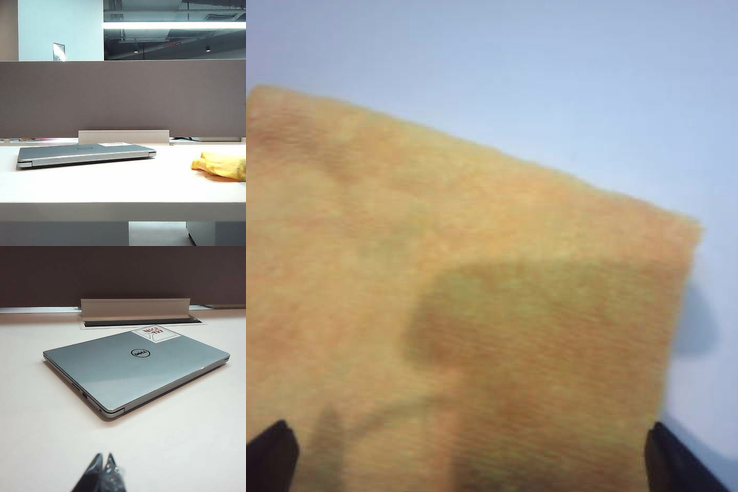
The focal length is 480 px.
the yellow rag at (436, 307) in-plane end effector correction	Left by 1.3 cm / up by 0.2 cm
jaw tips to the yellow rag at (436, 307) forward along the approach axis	4.0 cm
